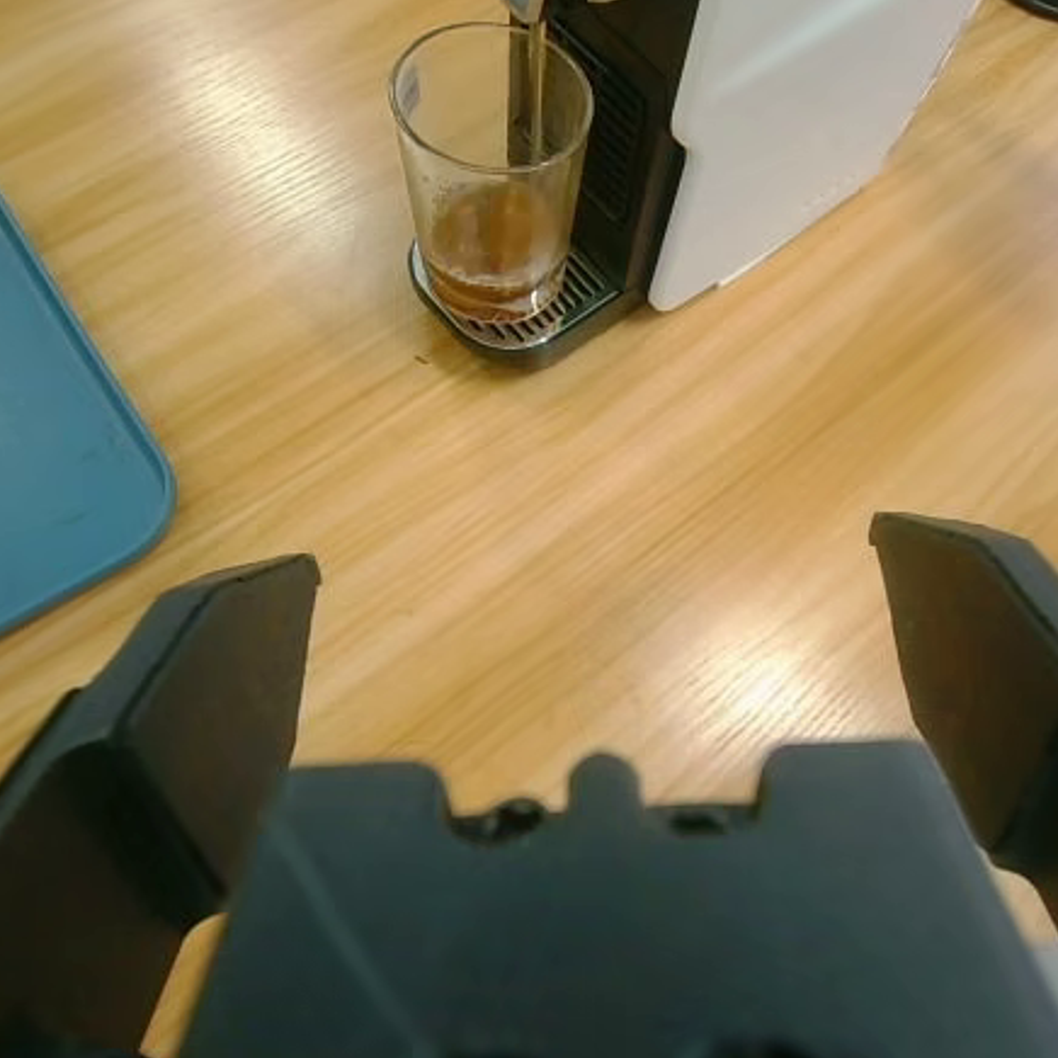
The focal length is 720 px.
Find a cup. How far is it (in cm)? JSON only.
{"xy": [488, 107], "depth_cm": 30.1}
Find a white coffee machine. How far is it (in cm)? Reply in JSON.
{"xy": [753, 100], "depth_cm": 26.6}
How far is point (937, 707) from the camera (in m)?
0.099
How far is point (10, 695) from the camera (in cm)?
28.0
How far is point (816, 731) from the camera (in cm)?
31.9
